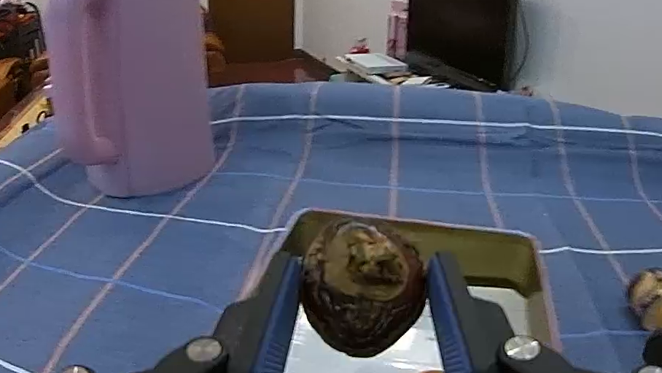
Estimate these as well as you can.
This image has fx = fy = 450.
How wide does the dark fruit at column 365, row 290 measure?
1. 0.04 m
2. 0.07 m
1. 0.04 m
